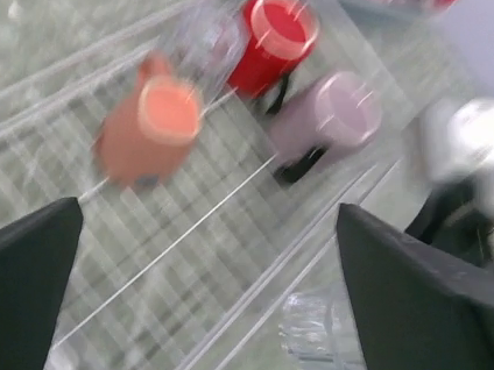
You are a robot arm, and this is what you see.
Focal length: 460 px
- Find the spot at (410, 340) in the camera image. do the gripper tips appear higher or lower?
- Higher
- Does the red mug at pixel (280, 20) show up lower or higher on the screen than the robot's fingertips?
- Higher
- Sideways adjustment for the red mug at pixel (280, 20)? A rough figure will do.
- Right by 6 centimetres
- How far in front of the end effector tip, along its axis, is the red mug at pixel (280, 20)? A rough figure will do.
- Roughly 31 centimetres
